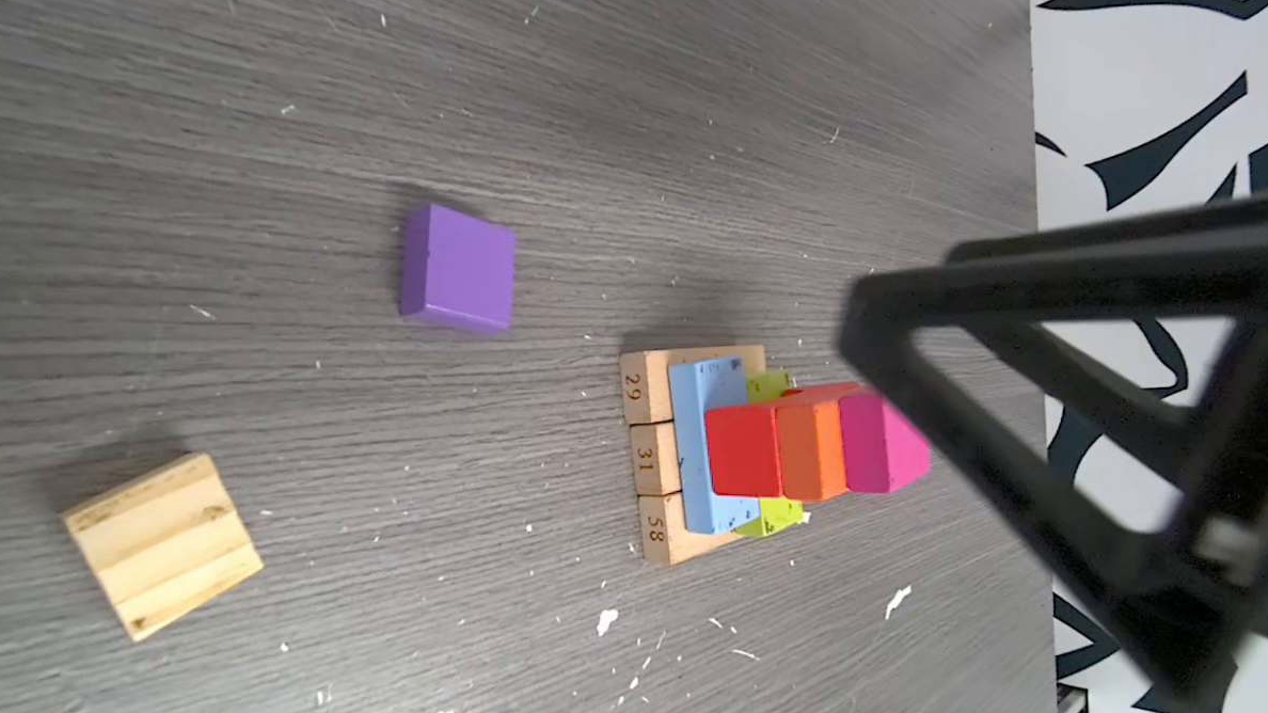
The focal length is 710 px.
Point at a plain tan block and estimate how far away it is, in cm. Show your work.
Pixel: (162, 539)
Endpoints: (133, 482), (196, 606)
Span in pixels = √((196 − 133)² + (606 − 482)²) = 139 px
Real span ≈ 2.9 cm
Distance = focal length × real span ÷ span in pixels = 710 × 2.9 ÷ 139 = 14.8 cm
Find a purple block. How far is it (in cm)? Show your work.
Pixel: (454, 254)
Endpoints: (455, 327), (462, 214)
Span in pixels = √((462 − 455)² + (327 − 214)²) = 113 px
Real span ≈ 3.1 cm
Distance = focal length × real span ÷ span in pixels = 710 × 3.1 ÷ 113 = 19.5 cm
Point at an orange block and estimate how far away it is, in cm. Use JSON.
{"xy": [809, 410], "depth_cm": 22.8}
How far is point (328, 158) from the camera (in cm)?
19.9
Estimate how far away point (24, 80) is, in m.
0.154
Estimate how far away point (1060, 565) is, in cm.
11.9
